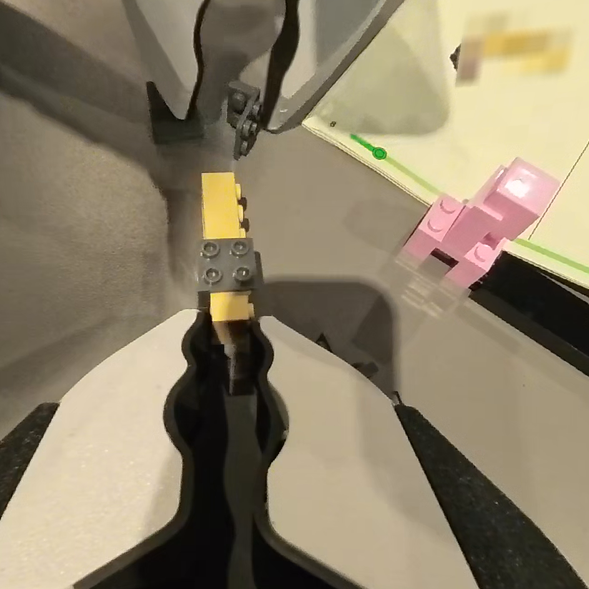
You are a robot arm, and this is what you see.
Q: please estimate depth for point (386,94)
(Unit: cm) No need to be exact.
A: 20cm
Q: How far apart, point to point, are point (79,39) and point (13,224), in cm? No need to be exact.
A: 8cm
Q: Point (386,94) and point (168,539): distance, in cm? No need to be exact.
A: 17cm
Q: So which is further, point (84,399) or point (13,224)?
A: point (13,224)
Q: How much distance separates the camera from point (463,556), in cm? No need to be exact.
A: 7cm
Q: please estimate depth for point (79,39)
(Unit: cm) No need to be exact.
A: 18cm
Q: What's the z-distance of point (133,300) from the camera, in cm? No need to be exact.
A: 15cm
Q: point (168,539) further than 10cm from cam
A: no
